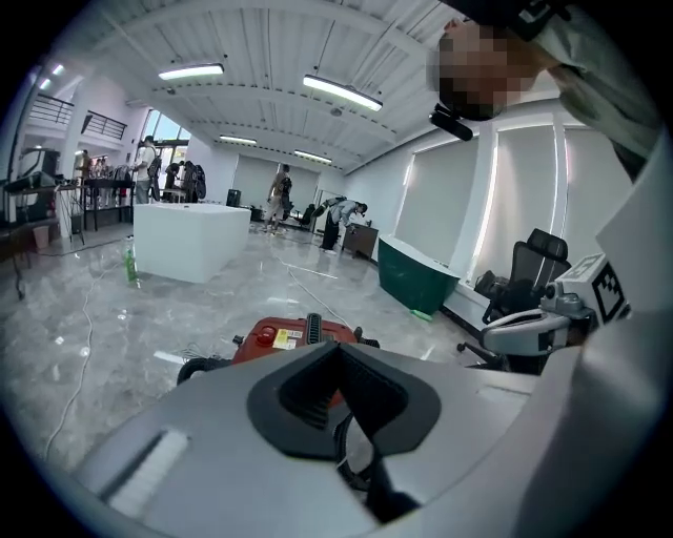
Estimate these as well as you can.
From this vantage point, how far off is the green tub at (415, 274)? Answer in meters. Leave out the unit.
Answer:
1.553
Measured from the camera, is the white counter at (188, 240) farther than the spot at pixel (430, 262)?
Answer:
No.
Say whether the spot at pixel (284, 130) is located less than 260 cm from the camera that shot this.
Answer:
No.
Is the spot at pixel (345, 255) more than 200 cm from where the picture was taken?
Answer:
Yes.
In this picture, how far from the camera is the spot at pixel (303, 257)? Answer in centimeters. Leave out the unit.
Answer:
251.3
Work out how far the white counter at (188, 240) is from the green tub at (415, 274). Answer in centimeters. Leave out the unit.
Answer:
205.6
